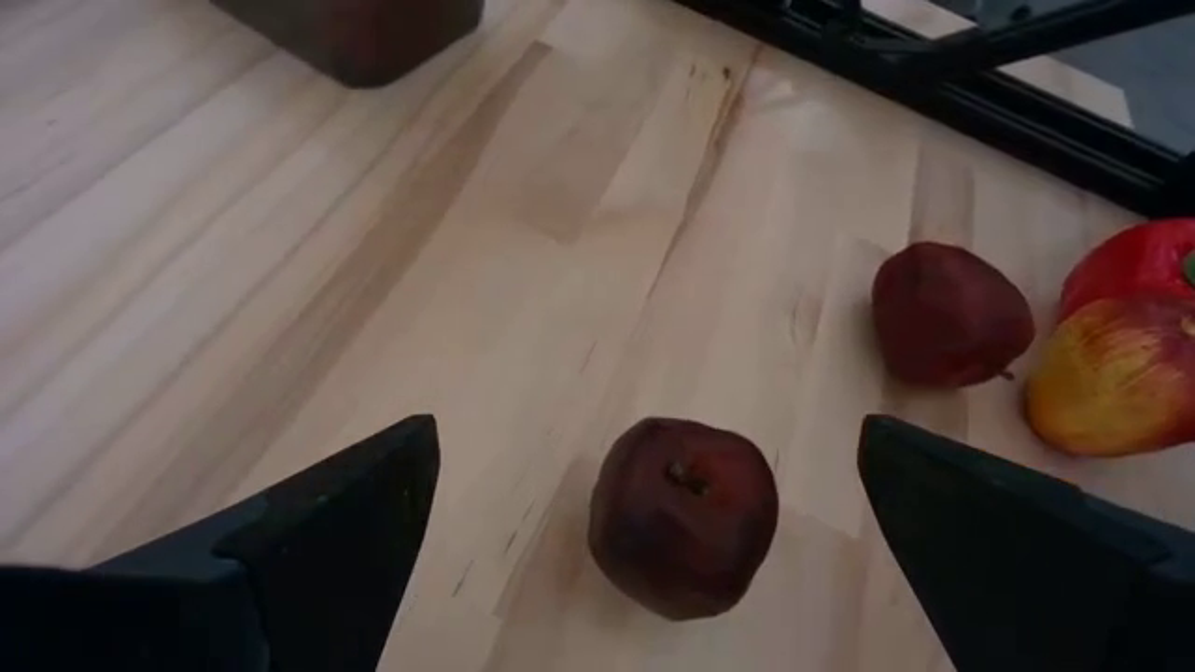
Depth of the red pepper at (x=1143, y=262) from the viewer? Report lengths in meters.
0.315 meters
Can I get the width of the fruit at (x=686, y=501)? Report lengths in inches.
2.3 inches
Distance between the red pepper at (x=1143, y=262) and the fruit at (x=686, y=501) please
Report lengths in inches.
11.9 inches
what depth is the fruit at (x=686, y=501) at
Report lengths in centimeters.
18.9 centimeters
